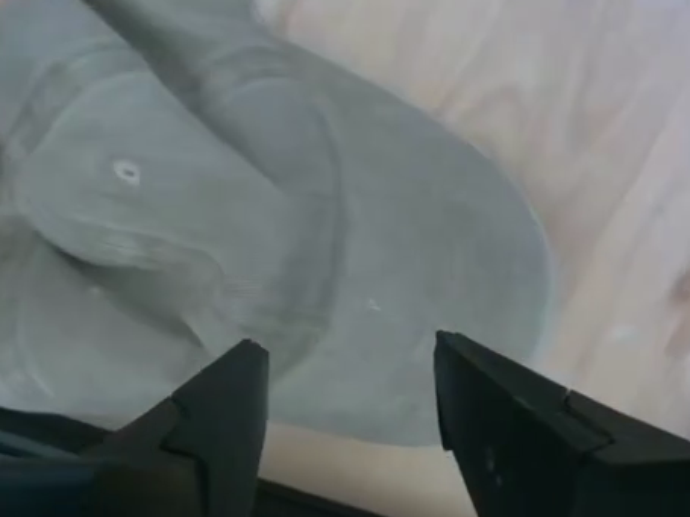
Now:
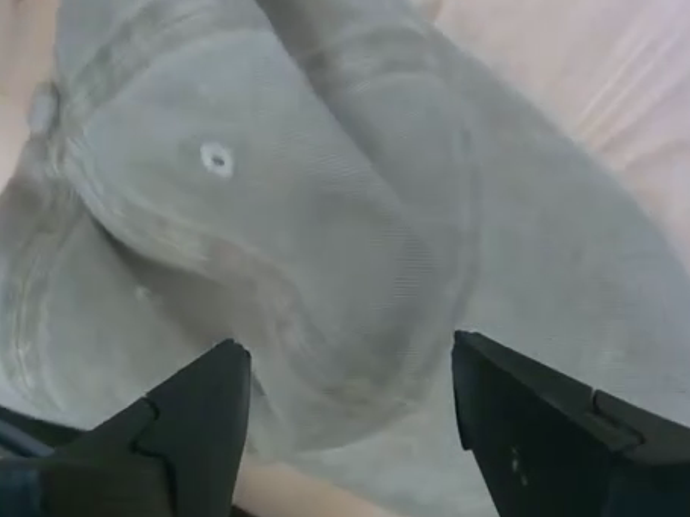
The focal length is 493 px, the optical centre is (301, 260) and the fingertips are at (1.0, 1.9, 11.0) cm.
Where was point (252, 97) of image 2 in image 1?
[142, 122]
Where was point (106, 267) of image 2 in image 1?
[64, 277]
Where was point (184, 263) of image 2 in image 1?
[125, 260]
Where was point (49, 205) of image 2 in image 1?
[8, 237]
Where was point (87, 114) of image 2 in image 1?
[23, 158]
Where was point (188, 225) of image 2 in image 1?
[122, 229]
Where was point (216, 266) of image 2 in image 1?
[151, 257]
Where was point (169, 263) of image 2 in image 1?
[113, 263]
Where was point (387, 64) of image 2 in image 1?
[243, 76]
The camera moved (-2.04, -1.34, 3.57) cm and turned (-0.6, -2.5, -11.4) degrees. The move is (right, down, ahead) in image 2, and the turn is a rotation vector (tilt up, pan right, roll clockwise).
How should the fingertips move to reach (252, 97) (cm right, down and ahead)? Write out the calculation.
In image 1: (142, 122)
Lens distortion: small
With the camera's turn undone = (142, 122) rotated by (0.6, 2.5, 11.4) degrees = (195, 92)
Shift in x = 195 - 252 = -57 px
Pixels from centre = 195 - 301 = -106 px
Depth = (focal length * move right - pixels from centre * move ahead) / shift = (493 * (-2.04) - (-106) * 3.57) / (-57) = (-1005.72 - (-378.42)) / (-57) = -627.3 / (-57) = 11.0 cm
Right of the camera = (x - centre x) * depth / focal length = (252 - 301) * 11.0 / 493 = -1.1 cm
Down from the camera = (y - centre y) * depth / focal length = (97 - 260) * 11.0 / 493 = -3.6 cm
From the fingertips = (right, down, depth) - fingertips = (-1.1, -3.6, 11.0) - (1.0, 1.9, 11.0) = (-2.1, -5.5, 0.0) cm
Is that point where the fingertips would close? no
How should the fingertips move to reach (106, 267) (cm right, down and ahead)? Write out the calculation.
In image 1: (64, 277)
Lens distortion: small
With the camera's turn undone = (64, 277) rotated by (0.6, 2.5, 11.4) degrees = (92, 227)
Shift in y = 227 - 267 = -40 px
Pixels from centre = 227 - 260 = -33 px
Depth = (focal length * move down - pixels from centre * move ahead) / shift = (493 * (-1.34) - (-33) * 3.57) / (-40) = (-660.62 - (-117.81)) / (-40) = -542.81 / (-40) = 13.6 cm
Right of the camera = (x - centre x) * depth / focal length = (106 - 301) * 13.6 / 493 = -5.4 cm
Down from the camera = (y - centre y) * depth / focal length = (267 - 260) * 13.6 / 493 = 0.2 cm
From the fingertips = (right, down, depth) - fingertips = (-5.4, 0.2, 13.6) - (1.0, 1.9, 11.0) = (-6.4, -1.7, 2.6) cm
Is that point where the fingertips would close? no
